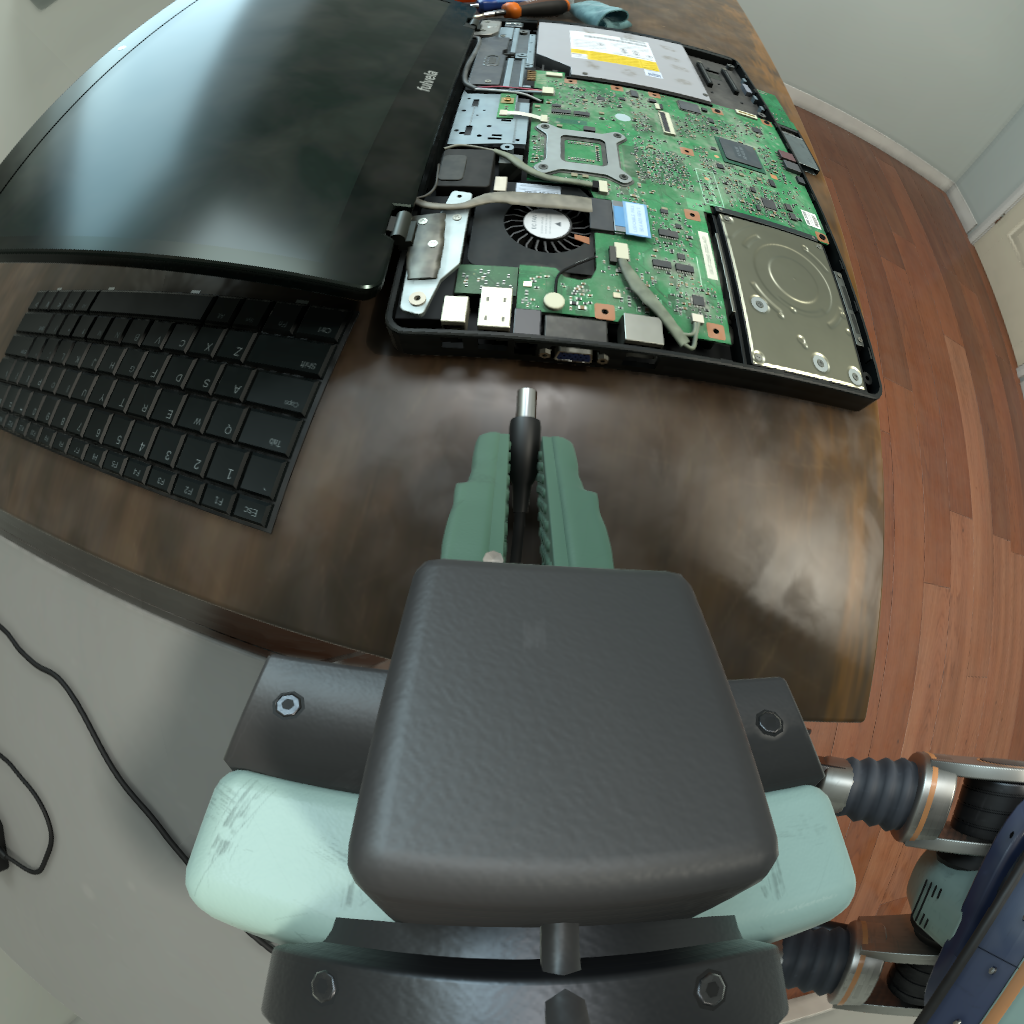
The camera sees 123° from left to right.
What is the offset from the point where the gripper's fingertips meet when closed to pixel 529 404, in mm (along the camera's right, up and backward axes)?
(2, 19, -2)

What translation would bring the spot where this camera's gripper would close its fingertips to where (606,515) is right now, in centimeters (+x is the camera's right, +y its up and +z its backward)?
(3.3, -2.1, -1.7)

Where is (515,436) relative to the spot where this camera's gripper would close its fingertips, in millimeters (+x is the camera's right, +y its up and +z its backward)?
(-3, 7, 2)

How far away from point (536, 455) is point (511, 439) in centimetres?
1.1

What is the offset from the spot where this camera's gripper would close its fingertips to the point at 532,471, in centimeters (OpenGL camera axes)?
(0.3, -0.6, 0.4)

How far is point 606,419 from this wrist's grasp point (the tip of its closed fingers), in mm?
48

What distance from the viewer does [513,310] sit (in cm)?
19.9

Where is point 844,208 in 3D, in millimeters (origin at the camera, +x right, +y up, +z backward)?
(1289, 1176, -1262)

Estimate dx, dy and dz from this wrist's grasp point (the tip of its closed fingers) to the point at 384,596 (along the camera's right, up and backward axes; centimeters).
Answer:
(-5.3, -5.2, -0.7)

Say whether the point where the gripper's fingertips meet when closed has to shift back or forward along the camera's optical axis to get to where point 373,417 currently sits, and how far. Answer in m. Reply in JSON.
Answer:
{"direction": "forward", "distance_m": 0.023}

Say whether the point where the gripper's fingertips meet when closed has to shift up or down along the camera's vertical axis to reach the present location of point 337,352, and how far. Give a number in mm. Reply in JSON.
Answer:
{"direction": "up", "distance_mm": 51}

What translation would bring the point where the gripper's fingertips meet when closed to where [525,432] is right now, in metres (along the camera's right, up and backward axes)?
(0.001, 0.008, 0.003)

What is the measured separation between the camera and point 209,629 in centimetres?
21.3

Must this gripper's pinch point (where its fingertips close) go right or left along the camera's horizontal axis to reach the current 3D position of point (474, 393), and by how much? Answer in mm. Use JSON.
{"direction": "left", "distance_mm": 20}

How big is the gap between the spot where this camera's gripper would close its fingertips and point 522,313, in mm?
63

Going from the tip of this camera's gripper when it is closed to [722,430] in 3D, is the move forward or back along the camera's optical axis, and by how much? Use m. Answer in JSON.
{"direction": "forward", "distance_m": 0.028}

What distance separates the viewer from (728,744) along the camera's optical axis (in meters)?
0.032

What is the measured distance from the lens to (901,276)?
3.945 feet

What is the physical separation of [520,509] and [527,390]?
0.145 ft
